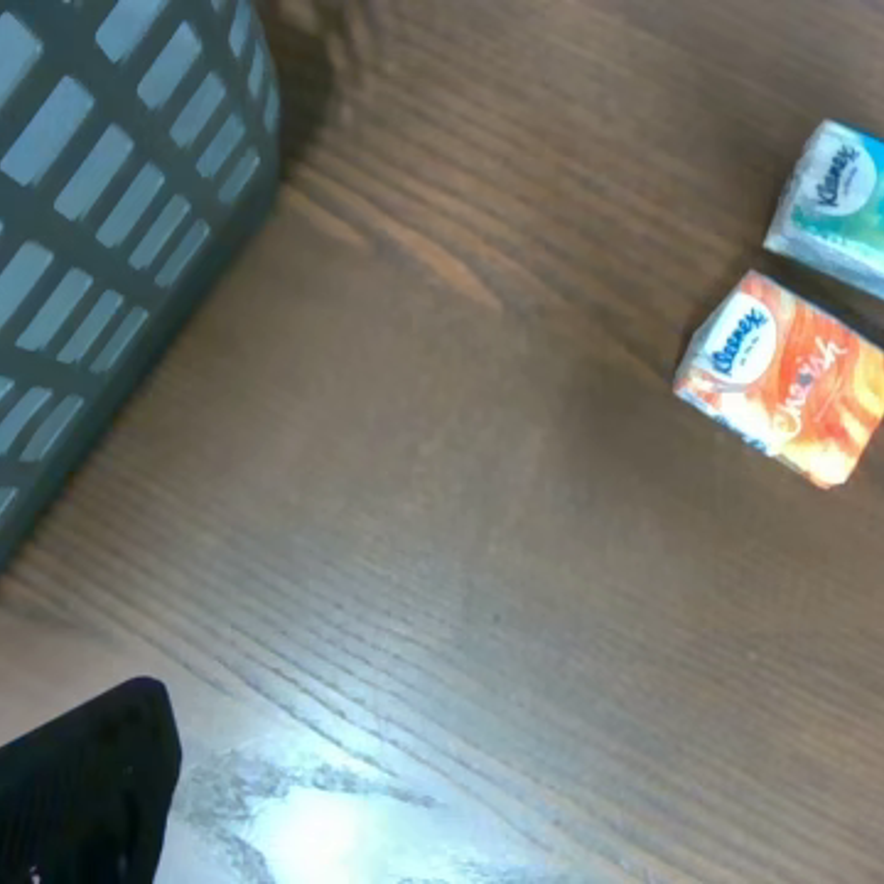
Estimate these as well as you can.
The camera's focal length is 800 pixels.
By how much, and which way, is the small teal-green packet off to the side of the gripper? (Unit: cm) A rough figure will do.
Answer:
Maybe 13 centimetres to the right.
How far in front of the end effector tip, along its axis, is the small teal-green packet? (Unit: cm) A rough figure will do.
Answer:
Still 24 centimetres.
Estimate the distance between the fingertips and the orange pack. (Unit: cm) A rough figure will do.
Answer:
The fingertips are 23 centimetres from the orange pack.
